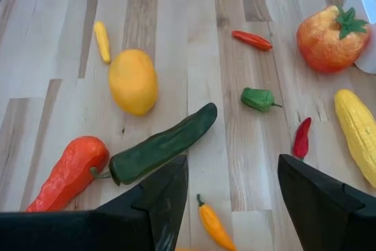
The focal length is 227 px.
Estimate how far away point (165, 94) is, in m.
0.286
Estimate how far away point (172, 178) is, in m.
0.080
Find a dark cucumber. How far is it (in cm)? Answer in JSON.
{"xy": [164, 142], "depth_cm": 23.3}
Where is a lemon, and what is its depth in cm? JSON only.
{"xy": [134, 80], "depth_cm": 23.6}
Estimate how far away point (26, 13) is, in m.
0.326
